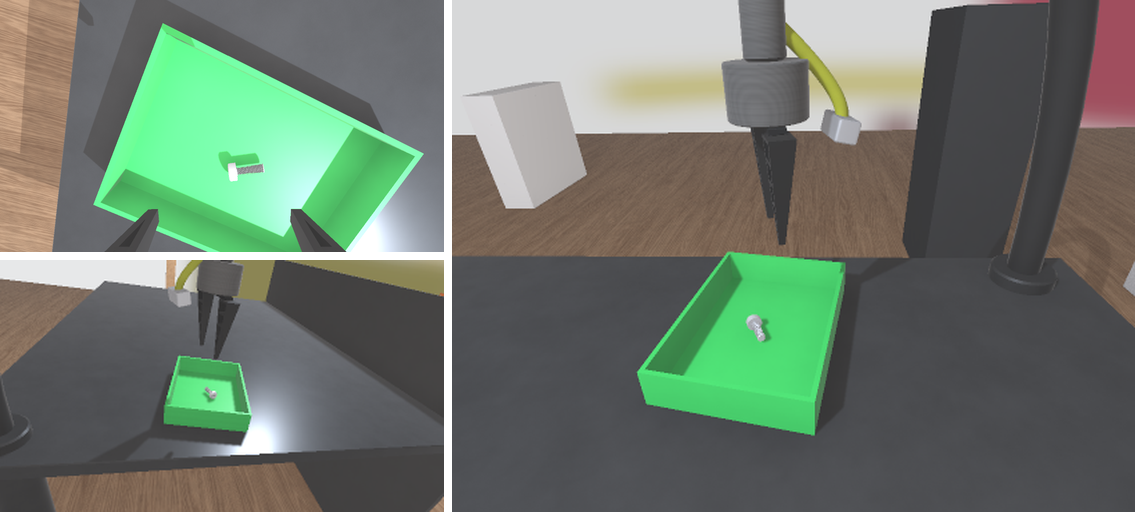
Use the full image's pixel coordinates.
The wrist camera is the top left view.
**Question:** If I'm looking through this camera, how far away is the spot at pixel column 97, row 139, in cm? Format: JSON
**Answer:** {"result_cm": 24.5}

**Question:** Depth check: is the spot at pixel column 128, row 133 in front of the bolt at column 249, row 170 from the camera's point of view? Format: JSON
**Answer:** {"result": true}

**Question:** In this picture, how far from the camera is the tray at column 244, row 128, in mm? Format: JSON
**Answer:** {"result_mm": 237}

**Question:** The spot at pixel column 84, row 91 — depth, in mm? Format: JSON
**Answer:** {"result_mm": 232}

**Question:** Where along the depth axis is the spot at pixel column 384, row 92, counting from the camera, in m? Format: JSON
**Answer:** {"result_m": 0.229}

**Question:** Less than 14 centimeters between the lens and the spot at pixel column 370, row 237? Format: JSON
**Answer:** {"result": false}

